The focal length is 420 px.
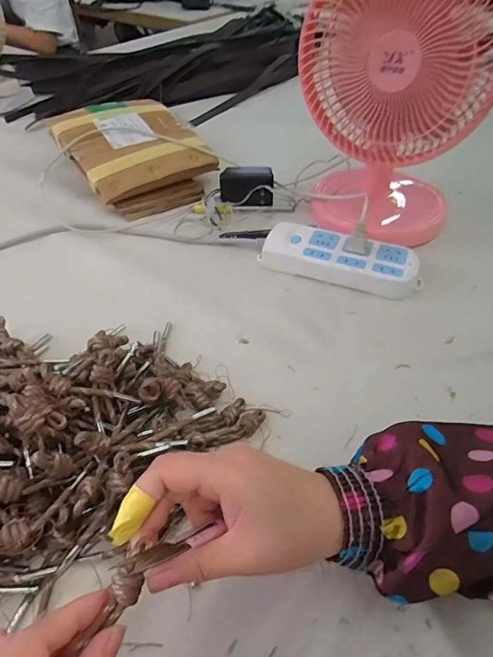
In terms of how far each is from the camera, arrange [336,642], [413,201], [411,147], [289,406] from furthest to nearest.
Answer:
[413,201], [411,147], [289,406], [336,642]

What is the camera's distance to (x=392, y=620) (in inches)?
10.56

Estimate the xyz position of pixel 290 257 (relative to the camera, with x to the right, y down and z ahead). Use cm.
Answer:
(5.4, -8.5, 50.0)

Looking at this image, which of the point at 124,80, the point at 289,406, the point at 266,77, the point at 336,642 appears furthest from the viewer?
the point at 266,77

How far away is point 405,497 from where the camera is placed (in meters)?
0.238

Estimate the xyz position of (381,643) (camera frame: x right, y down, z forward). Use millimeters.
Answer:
(85, 197, 262)

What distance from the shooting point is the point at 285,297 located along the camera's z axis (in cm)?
48.7

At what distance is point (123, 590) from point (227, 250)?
40.7cm

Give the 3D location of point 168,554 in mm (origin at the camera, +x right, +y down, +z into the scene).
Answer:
(-39, 114, 217)

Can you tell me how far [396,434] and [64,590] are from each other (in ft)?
0.800

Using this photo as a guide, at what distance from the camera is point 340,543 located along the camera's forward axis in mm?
229

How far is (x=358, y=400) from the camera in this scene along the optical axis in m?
0.386

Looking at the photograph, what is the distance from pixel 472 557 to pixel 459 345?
9.61 inches

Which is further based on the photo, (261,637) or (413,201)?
(413,201)

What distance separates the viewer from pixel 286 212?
0.619m

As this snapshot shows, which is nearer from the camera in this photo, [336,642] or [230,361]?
[336,642]

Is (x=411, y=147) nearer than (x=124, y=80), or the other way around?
(x=411, y=147)

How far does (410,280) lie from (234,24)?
124.3 cm

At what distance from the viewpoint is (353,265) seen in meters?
0.486

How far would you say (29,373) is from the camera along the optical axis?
0.328 metres

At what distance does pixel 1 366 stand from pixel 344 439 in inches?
11.70

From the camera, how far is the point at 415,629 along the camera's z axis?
0.263 meters

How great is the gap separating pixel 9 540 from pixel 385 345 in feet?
1.170
